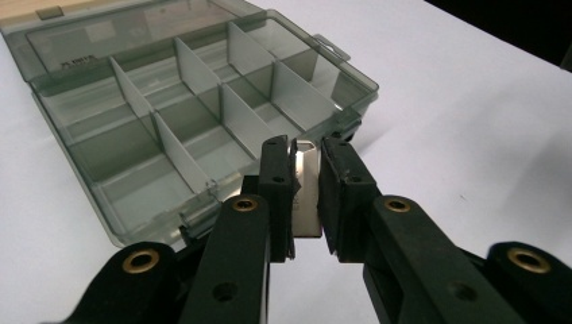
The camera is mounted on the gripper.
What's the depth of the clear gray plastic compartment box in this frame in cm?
17.9

